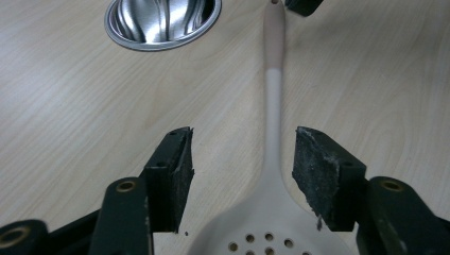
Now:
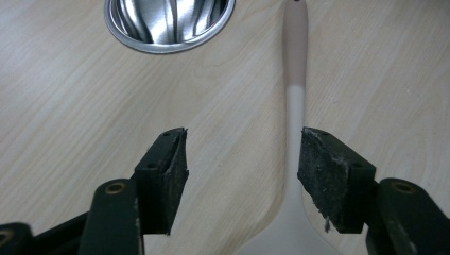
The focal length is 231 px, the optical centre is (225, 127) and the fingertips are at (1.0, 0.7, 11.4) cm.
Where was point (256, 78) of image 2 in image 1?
[238, 68]
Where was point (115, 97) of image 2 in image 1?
[106, 88]
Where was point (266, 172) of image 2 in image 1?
[247, 150]
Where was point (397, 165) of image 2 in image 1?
[376, 140]
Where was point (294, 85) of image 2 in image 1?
[272, 69]
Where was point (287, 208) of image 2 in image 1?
[265, 181]
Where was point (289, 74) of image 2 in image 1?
[268, 62]
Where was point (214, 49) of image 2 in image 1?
[201, 45]
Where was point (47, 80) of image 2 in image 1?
[45, 76]
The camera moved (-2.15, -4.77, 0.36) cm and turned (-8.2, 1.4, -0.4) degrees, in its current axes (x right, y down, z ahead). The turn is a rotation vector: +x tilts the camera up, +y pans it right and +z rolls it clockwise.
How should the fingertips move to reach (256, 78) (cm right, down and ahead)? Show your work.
Match in image 1: (238, 68)
Lens distortion: small
Without the rotation = (238, 68) rotated by (8.2, -1.4, 0.4) degrees = (233, 31)
Shift in y = 31 - 78 = -47 px
Pixels from centre = 31 - 127 = -96 px
Depth = (focal length * move down - pixels from centre * move ahead) / shift = (231 * (-4.77) - (-96) * 0.36) / (-47) = (-1101.87 - (-34.56)) / (-47) = -1067.31 / (-47) = 22.7 cm
Right of the camera = (x - centre x) * depth / focal length = (256 - 225) * 22.7 / 231 = 3.0 cm
Down from the camera = (y - centre y) * depth / focal length = (78 - 127) * 22.7 / 231 = -4.8 cm
Offset = (right, down, depth) - fingertips = (3.0, -4.8, 22.7) - (1.0, 0.7, 11.4) = (2.0, -5.5, 11.3) cm
If I closed now, would that point be between the fingertips? no
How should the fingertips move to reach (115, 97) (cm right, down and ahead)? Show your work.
Match in image 1: (106, 88)
Lens distortion: small
Without the rotation = (106, 88) rotated by (8.2, -1.4, 0.4) degrees = (95, 51)
Shift in y = 51 - 97 = -46 px
Pixels from centre = 51 - 127 = -76 px
Depth = (focal length * move down - pixels from centre * move ahead) / shift = (231 * (-4.77) - (-76) * 0.36) / (-46) = (-1101.87 - (-27.36)) / (-46) = -1074.51 / (-46) = 23.4 cm
Right of the camera = (x - centre x) * depth / focal length = (115 - 225) * 23.4 / 231 = -11.1 cm
Down from the camera = (y - centre y) * depth / focal length = (97 - 127) * 23.4 / 231 = -3.0 cm
Offset = (right, down, depth) - fingertips = (-11.1, -3.0, 23.4) - (1.0, 0.7, 11.4) = (-12.1, -3.7, 12.0) cm
If I closed now, would that point be between the fingertips? no
